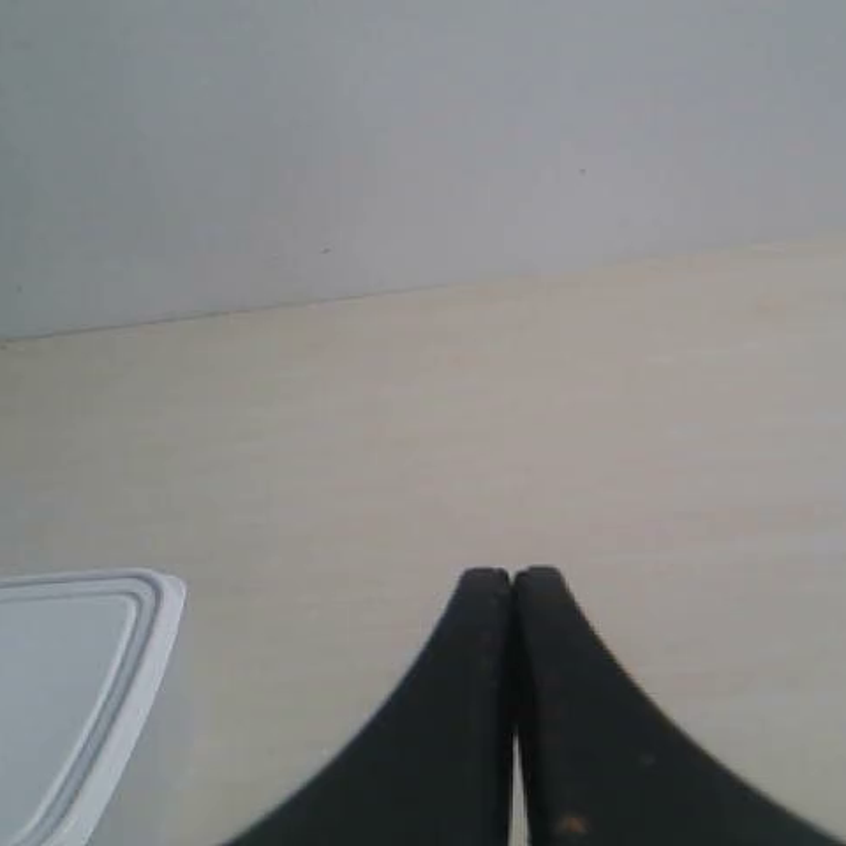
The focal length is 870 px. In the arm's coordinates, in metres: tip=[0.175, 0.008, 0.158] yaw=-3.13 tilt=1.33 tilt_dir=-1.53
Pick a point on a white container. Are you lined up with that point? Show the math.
White container: pixel (29, 756)
Going straight down, the gripper lands: below the image
Offset right in the image ≈ -0.164 m
Offset up in the image ≈ 0.085 m
Image right, in the arm's axes = (cos(yaw), sin(yaw)) = (cos(-3.13), sin(-3.13)) = (-1.000, -0.012)
Image up, in the arm's axes = (-sin(yaw), cos(yaw)) = (0.012, -1.000)
Move = offset right × image right + offset up × image up = -0.164 × (-1.000, -0.012) + 0.085 × (0.012, -1.000) = (0.165, -0.083) m
New position = tip + move = (0.175, 0.008) + (0.165, -0.083) = (0.340, -0.075) m
Distance to move = √(0.165² + (-0.083)²) = 0.185 m
Lined up (within 0.02 m)? 0.185 ≥ 0.02, so no
